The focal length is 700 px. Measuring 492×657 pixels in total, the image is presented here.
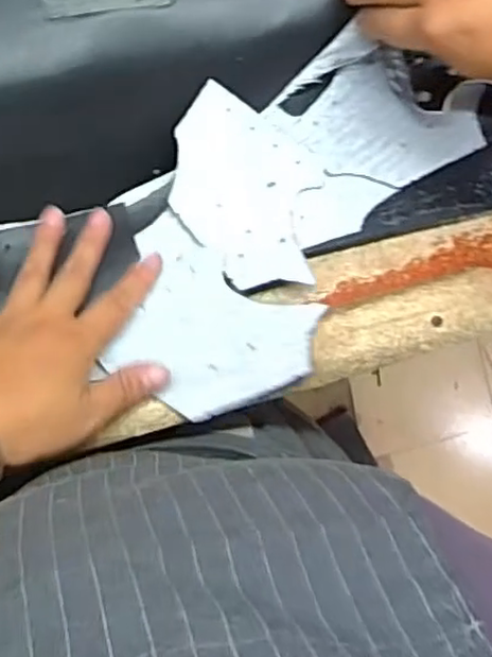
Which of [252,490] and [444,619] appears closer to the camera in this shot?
[444,619]

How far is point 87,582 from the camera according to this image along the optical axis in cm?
23.1

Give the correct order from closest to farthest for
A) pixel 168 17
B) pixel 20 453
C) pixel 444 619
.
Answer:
1. pixel 444 619
2. pixel 20 453
3. pixel 168 17

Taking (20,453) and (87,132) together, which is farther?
(87,132)

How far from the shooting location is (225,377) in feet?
1.40

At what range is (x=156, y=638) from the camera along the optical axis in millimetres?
212

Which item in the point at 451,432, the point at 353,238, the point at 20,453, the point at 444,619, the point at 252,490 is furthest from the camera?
the point at 451,432

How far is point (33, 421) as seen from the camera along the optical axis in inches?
14.25

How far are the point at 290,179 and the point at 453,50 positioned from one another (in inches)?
5.24

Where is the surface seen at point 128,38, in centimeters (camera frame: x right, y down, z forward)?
(-7.2, -18.1, 41.4)

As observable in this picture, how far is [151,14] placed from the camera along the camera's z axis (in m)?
0.41

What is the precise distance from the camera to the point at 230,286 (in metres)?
0.45

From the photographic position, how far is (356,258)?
1.574 feet

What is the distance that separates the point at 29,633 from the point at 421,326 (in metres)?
0.30

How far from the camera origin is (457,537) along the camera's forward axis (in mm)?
271

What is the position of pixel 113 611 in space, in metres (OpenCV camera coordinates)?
(-0.040, 0.083, 0.220)

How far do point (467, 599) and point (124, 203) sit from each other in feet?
1.01

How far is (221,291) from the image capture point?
44.3 centimetres

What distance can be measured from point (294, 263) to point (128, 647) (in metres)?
0.28

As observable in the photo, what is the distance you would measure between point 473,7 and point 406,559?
0.895 feet

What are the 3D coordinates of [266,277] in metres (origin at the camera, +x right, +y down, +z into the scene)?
(0.013, -0.033, 0.450)

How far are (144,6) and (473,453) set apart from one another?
140.3 cm

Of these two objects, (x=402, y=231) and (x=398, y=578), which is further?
(x=402, y=231)
